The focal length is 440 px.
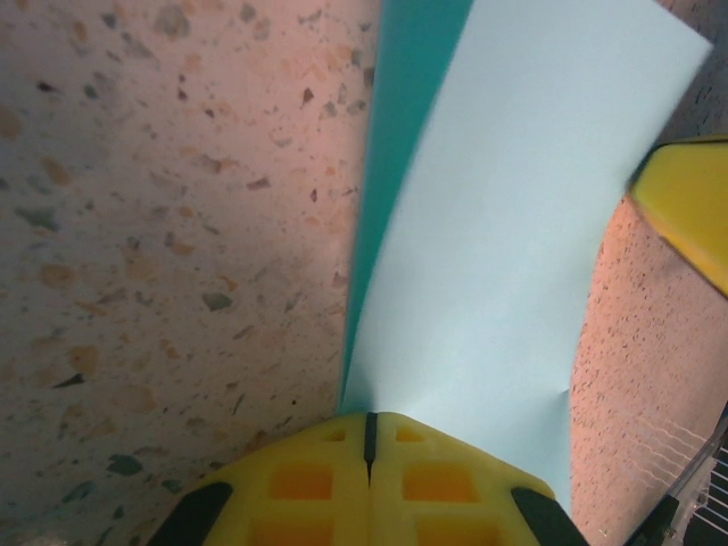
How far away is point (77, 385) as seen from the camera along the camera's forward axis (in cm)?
5.5

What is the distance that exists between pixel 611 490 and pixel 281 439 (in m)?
0.267

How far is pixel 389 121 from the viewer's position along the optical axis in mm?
72

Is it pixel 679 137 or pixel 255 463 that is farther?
pixel 679 137

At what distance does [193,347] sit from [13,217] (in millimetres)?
27

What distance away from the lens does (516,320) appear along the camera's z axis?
0.388 feet

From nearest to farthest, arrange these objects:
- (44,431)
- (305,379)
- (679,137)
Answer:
(44,431)
(305,379)
(679,137)

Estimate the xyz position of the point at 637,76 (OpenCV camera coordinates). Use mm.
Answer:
(74, -53, 118)

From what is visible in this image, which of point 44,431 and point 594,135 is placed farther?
point 594,135

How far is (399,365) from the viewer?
9.3cm

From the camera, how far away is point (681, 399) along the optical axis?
31.2 centimetres

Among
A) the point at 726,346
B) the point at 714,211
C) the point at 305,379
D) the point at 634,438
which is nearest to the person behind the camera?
the point at 305,379

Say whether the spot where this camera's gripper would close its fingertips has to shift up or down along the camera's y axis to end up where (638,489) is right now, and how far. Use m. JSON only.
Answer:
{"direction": "down", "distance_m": 0.124}

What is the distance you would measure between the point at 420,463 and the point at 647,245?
14.6 cm

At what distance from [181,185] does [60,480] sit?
42mm

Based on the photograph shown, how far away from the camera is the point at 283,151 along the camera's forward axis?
2.45 inches

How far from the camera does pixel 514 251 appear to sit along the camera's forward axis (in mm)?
107

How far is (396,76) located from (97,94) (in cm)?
4.3

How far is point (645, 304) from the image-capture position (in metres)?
0.189

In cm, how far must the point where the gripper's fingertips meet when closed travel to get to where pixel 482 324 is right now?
3.8

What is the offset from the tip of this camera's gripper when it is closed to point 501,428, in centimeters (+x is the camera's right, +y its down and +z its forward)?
(4.0, 1.3, 4.1)

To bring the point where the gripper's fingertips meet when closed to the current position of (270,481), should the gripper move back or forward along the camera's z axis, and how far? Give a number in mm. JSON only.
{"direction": "back", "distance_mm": 27}

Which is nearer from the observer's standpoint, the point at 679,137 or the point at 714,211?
the point at 714,211

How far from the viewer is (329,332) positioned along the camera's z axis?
0.079 metres

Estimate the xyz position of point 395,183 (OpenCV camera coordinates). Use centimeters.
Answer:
(0.5, -1.5, 7.7)

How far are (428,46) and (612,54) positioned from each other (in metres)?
0.063

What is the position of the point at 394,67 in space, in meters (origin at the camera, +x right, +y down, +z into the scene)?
(0.005, -0.032, 0.069)
